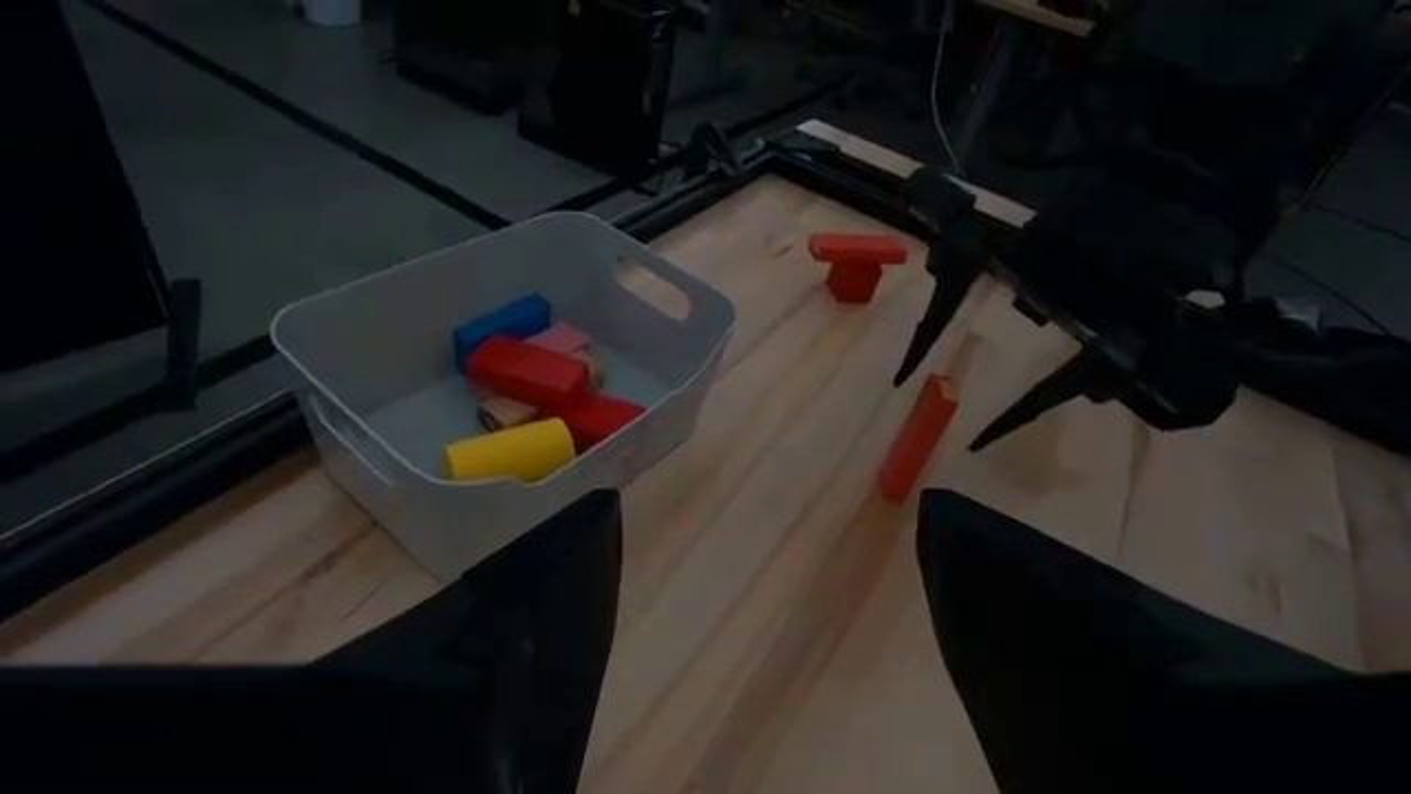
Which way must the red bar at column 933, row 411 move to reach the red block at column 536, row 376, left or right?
Left
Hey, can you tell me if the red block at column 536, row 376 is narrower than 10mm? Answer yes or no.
No
